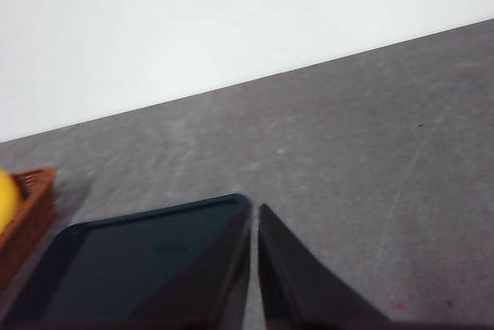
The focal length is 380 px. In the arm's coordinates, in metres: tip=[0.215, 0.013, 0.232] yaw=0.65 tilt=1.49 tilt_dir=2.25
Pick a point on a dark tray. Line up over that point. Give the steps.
Dark tray: at (136, 263)
Where the gripper would land: below the image
Error right in the image ≈ -0.199 m
Error up in the image ≈ 0.216 m
Image right, in the arm's axes = (cos(yaw), sin(yaw)) = (cos(0.65), sin(0.65)) = (0.796, 0.605)
Image up, in the arm's axes = (-sin(yaw), cos(yaw)) = (-0.605, 0.796)
Move = error right × image right + error up × image up = -0.199 × (0.796, 0.605) + 0.216 × (-0.605, 0.796) = (-0.289, 0.052) m
Goal = tip + move = (0.215, 0.013) + (-0.289, 0.052) = (-0.074, 0.065) m
Distance to move = √((-0.289)² + 0.052²) = 0.294 m
Lined up before the move (within 0.02 m)? 0.294 ≥ 0.02, so no
